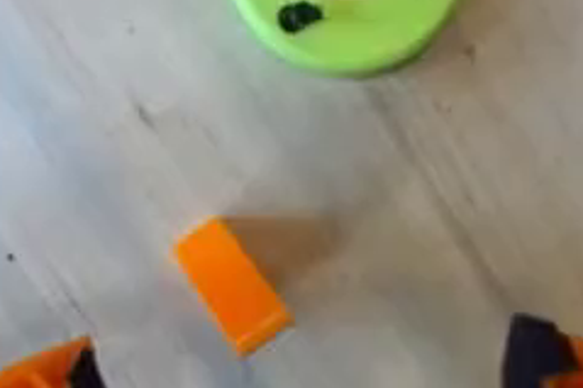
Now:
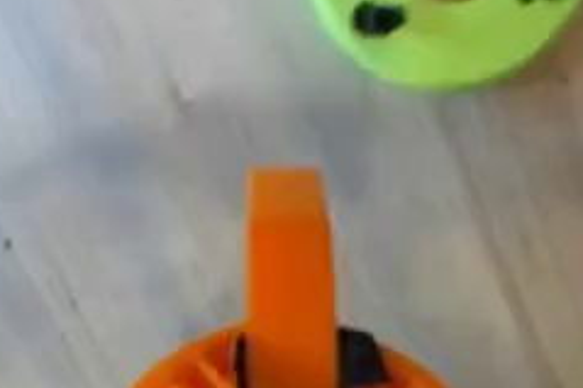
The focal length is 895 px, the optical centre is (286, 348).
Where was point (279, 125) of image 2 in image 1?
[234, 123]
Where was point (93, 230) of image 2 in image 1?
[85, 238]
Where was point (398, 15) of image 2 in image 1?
[315, 12]
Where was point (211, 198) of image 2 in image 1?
[184, 195]
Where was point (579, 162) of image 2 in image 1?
[498, 120]
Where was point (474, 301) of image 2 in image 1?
[430, 255]
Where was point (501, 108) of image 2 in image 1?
[422, 83]
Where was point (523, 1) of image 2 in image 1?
out of view
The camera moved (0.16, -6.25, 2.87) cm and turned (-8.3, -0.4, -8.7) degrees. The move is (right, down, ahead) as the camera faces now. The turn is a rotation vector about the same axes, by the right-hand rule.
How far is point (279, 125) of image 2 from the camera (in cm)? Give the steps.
In image 1: (234, 123)
Lens distortion: small
Corrected for the turn = (234, 123) rotated by (8.3, 0.4, 8.7) degrees = (284, -26)
Disparity in y = -26 - 125 = -151 px
Pixels from centre = -26 - 348 = -374 px
Depth = (focal length * move down - pixels from centre * move ahead) / disparity = (895 * (-6.25) - (-374) * 2.87) / (-151) = (-5593.75 - (-1073.38)) / (-151) = -4520.37 / (-151) = 29.9 cm
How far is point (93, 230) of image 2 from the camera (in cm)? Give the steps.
In image 1: (85, 238)
Lens distortion: small
Corrected for the turn = (85, 238) rotated by (8.3, 0.4, 8.7) degrees = (115, 74)
Disparity in y = 74 - 230 = -156 px
Pixels from centre = 74 - 348 = -274 px
Depth = (focal length * move down - pixels from centre * move ahead) / disparity = (895 * (-6.25) - (-274) * 2.87) / (-156) = (-5593.75 - (-786.38)) / (-156) = -4807.37 / (-156) = 30.8 cm
